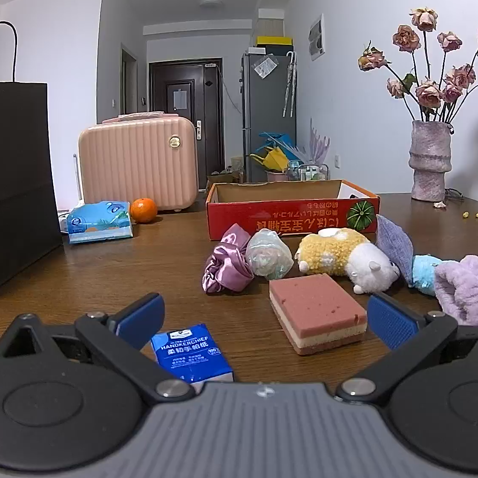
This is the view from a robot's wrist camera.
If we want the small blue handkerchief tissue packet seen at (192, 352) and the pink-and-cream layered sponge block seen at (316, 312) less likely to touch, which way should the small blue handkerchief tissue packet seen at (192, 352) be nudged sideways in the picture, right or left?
Left.
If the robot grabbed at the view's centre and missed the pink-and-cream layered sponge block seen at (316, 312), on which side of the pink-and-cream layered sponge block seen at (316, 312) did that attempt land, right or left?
Left.
